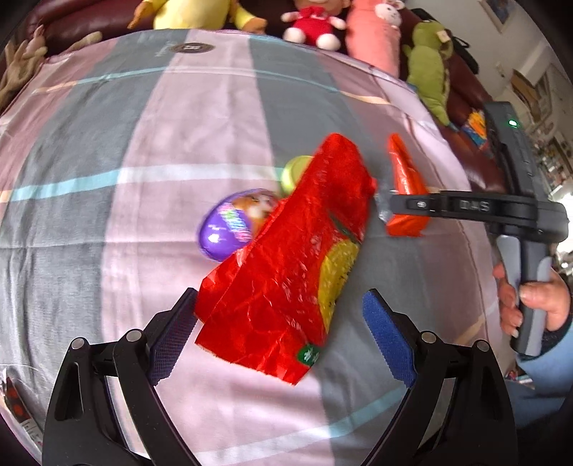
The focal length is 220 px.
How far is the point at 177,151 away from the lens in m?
0.164

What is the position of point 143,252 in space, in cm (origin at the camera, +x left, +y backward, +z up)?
(8.8, -12.3, -1.2)

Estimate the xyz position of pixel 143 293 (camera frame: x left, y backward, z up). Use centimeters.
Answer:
(8.4, -11.3, -3.7)

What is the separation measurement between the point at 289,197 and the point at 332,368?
0.385 feet

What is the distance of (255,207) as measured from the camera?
0.443 ft

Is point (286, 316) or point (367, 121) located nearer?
point (286, 316)

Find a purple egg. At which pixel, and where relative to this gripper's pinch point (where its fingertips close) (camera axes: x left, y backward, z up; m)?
[233, 226], offset (0.028, 0.000, 0.039)

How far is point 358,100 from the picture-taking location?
32.1 cm

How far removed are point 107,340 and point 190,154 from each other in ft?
0.507

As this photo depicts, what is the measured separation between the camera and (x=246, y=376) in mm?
111

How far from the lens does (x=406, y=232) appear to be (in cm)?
18.9

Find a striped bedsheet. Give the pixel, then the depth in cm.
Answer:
(107,150), 14.4 cm

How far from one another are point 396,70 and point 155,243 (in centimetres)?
88.9

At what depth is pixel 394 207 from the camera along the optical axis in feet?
0.562

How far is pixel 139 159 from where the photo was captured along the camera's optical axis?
15.0cm

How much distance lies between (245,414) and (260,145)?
0.698 ft

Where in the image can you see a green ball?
(295, 172)

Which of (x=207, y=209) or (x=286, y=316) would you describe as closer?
(x=286, y=316)

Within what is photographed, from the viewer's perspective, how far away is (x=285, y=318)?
0.352ft

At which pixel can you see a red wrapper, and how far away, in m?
(286, 258), 0.116 m
